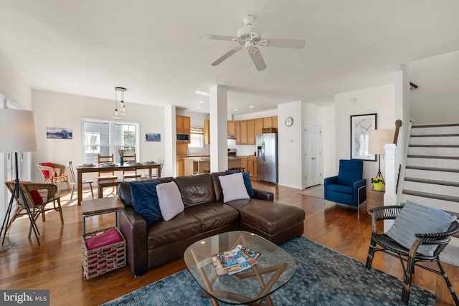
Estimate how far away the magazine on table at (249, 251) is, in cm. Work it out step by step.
Edge pixels: (235, 247), (259, 258)
True size ≈ 23.1 cm
Size in the image = √((259 - 235)² + (258 - 247)²) = 26 px
Focal length ≈ 200 px
Depth = focal length × true size / size in the image = 200 × 23.1 / 26 = 177.7 cm
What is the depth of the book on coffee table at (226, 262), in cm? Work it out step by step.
Edge pixels: (214, 267), (236, 259)
True size ≈ 18.7 cm
Size in the image = √((236 - 214)² + (267 - 259)²) = 23 px
Depth = focal length × true size / size in the image = 200 × 18.7 / 23 = 162.6 cm
